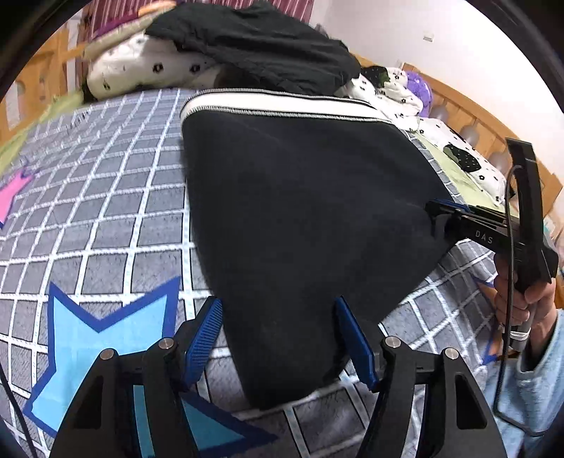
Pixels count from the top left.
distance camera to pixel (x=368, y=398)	10 centimeters
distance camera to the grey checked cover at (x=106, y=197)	16 centimeters
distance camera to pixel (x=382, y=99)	76 centimeters
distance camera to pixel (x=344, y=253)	15 centimeters
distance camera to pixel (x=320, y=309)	12 centimeters
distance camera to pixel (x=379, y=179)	20 centimeters
